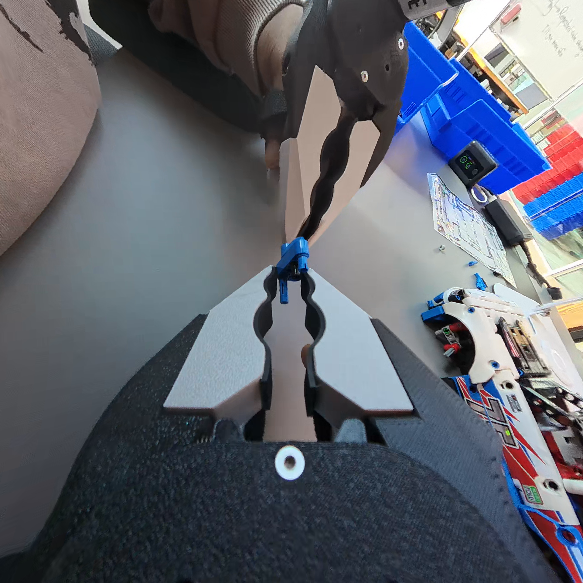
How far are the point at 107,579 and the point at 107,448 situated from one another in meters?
0.02

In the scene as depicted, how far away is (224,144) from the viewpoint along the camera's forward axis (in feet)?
0.74

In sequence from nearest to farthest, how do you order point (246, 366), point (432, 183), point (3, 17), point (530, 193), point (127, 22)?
point (246, 366), point (3, 17), point (127, 22), point (432, 183), point (530, 193)

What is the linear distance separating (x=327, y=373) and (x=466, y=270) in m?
0.38

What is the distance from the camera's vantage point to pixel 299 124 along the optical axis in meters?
0.14

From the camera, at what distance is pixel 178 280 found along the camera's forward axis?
0.499 feet

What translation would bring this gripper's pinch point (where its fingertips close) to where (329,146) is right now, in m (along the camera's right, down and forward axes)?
(0.027, -0.090, 0.023)

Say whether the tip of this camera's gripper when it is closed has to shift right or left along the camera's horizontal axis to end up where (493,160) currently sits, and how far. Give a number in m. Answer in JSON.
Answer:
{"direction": "right", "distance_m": 0.407}

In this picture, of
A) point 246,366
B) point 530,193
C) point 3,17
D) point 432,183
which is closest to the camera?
point 246,366

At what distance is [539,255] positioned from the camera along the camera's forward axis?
3.24m

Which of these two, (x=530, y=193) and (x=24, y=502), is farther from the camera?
(x=530, y=193)

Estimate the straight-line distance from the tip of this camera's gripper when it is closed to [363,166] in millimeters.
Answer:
90

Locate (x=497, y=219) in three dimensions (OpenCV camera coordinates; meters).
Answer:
(0.434, -0.150, 0.515)

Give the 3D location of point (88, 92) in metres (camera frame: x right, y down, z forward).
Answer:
(-0.135, -0.133, 0.163)

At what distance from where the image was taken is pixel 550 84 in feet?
6.92

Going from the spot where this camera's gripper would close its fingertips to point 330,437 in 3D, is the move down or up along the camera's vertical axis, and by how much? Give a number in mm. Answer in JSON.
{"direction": "down", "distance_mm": 107}

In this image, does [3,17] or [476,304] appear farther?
[476,304]

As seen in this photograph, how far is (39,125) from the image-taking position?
132 mm

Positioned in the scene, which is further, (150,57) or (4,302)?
(150,57)

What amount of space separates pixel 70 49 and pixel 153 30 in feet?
0.36

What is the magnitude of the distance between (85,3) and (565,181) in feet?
18.68

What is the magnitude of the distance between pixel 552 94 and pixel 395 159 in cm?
313.6

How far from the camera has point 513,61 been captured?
281.9 centimetres

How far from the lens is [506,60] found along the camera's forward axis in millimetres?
2893

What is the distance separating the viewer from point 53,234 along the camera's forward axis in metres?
0.13

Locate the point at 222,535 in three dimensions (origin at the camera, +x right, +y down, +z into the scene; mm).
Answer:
(-11, 40, 41)

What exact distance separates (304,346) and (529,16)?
328.5cm
